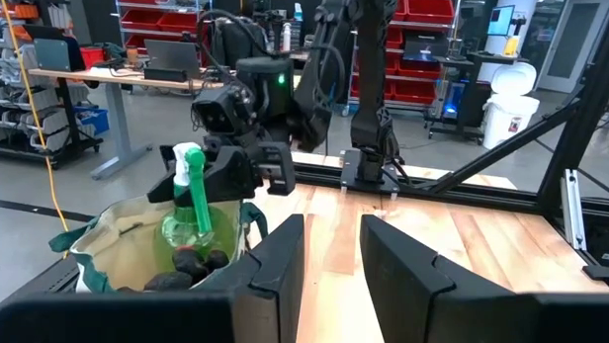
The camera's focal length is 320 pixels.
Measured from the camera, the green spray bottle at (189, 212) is 12.0 in away.
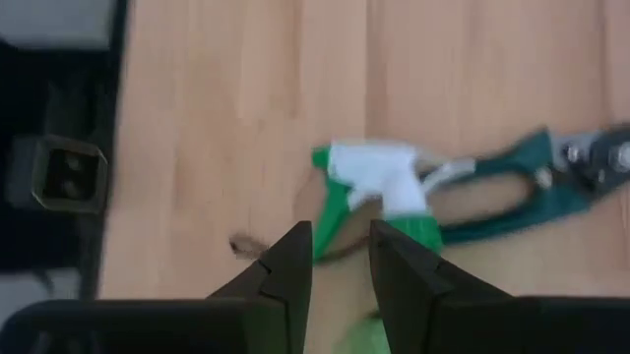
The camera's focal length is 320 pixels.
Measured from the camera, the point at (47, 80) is 10.7 in away.
